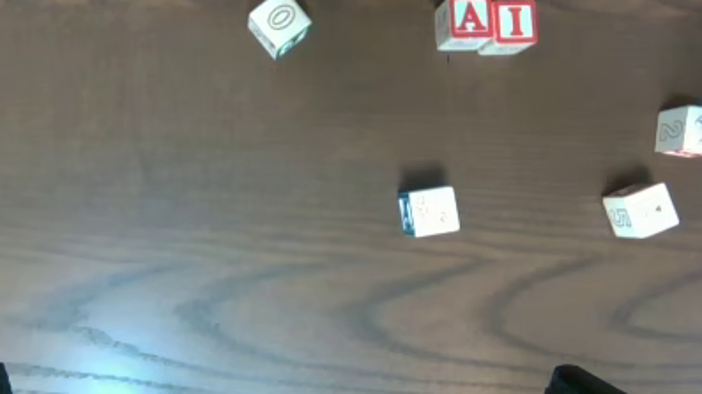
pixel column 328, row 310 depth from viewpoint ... 40.6 cm
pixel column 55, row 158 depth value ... 37.1 cm
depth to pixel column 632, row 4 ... 45.5 cm
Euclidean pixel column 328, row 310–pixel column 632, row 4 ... 31.9 cm
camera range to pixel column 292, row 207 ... 40.2 cm
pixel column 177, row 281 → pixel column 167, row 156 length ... 8.7 cm
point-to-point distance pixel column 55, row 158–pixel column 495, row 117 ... 31.3 cm
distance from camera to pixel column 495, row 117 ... 43.3 cm
